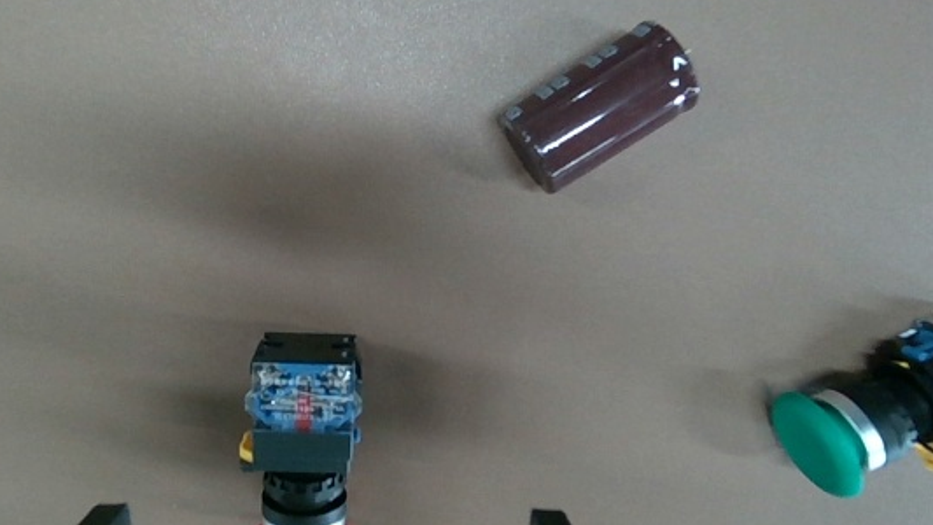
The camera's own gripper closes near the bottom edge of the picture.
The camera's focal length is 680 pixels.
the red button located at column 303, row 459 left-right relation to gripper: Left.
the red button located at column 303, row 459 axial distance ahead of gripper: 5.5 cm.
